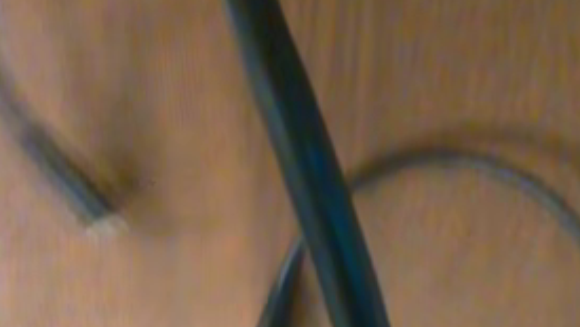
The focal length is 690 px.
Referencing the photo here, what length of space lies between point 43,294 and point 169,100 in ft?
0.292

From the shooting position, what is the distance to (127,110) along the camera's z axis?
0.269 m

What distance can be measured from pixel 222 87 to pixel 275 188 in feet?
0.139

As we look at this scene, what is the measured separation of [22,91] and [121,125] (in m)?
0.037

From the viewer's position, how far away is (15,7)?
27.0 cm

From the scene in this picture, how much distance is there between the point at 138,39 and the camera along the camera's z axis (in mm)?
267

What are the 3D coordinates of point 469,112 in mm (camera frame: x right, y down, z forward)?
(69, -20, 260)

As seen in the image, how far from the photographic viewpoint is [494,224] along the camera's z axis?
0.262 metres

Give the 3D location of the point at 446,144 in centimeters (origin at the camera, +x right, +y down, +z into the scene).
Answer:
(6.1, -0.7, 26.1)

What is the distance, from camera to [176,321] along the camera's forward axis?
274 mm

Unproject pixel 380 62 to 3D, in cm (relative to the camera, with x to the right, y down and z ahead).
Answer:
(3.5, -3.8, 26.1)

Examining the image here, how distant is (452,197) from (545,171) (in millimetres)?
38

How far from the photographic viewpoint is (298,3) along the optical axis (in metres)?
0.262

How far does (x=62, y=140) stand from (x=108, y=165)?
19mm

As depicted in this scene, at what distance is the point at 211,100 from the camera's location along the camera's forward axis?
0.875ft

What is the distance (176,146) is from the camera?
26.9 cm

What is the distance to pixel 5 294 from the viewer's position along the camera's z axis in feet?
0.912
